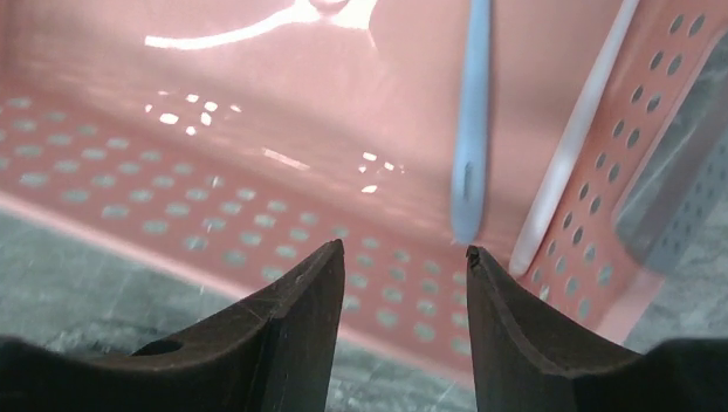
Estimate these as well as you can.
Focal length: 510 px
point (516, 7) or point (1, 238) nearer camera - point (516, 7)
far object point (715, 304) vs point (20, 244) - point (20, 244)
point (514, 145) distance to camera - 0.224 metres
point (170, 31) observed depth - 0.234 metres
3D distance between point (20, 244) and point (170, 31) - 0.148 metres
sensor-to-point (8, 76) distance - 0.248 metres
